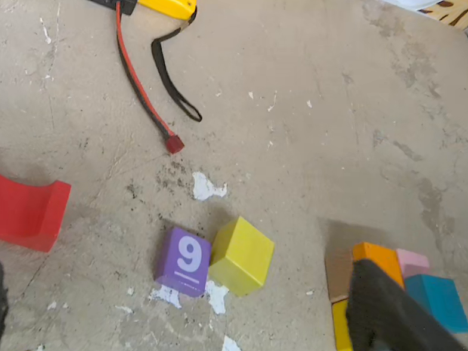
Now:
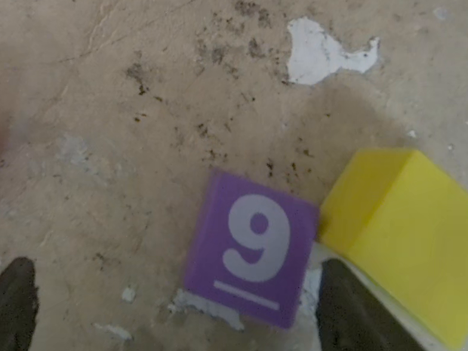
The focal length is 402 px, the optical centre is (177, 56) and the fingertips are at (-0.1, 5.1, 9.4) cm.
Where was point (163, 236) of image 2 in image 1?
[145, 264]
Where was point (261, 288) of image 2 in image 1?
[192, 274]
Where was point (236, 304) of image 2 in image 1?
[181, 283]
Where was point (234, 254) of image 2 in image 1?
[181, 260]
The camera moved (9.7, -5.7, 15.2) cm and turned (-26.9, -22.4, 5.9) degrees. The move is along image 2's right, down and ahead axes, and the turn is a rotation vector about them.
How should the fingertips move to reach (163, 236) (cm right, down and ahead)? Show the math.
Same point in image 1: (145, 264)
Lens distortion: small
Corrected for the turn = (145, 264) rotated by (26.9, 22.4, -5.9) degrees = (315, 56)
Shift in y = 56 - 236 = -180 px
Pixels from centre = 56 - 56 = 0 px
Depth = (focal length * move down - pixels from centre * move ahead) / shift = (402 * (-5.7) - 0 * 15.2) / (-180) = (-2291.4 - 0) / (-180) = -2291.4 / (-180) = 12.7 cm
Right of the camera: about -0.4 cm
Down from the camera: about 5.3 cm
From the fingertips = (right, down, depth) - fingertips = (-0.4, 5.3, 12.7) - (-0.1, 5.1, 9.4) = (-0.3, 0.2, 3.3) cm
Would the fingertips close on that exact spot? no
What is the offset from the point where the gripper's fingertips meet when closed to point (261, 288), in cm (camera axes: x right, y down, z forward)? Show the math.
Same point in image 1: (192, 274)
Lens distortion: small
Corrected for the turn = (192, 274) rotated by (26.9, 22.4, -5.9) degrees = (363, 64)
Shift in y = 64 - 288 = -224 px
Pixels from centre = 64 - 56 = 8 px
Depth = (focal length * move down - pixels from centre * move ahead) / shift = (402 * (-5.7) - 8 * 15.2) / (-224) = (-2291.4 - 121.6) / (-224) = -2413 / (-224) = 10.8 cm
Right of the camera: about 2.3 cm
Down from the camera: about 5.8 cm
From the fingertips = (right, down, depth) - fingertips = (2.3, 5.8, 10.8) - (-0.1, 5.1, 9.4) = (2.4, 0.7, 1.4) cm
Would the fingertips close on that exact spot? maybe
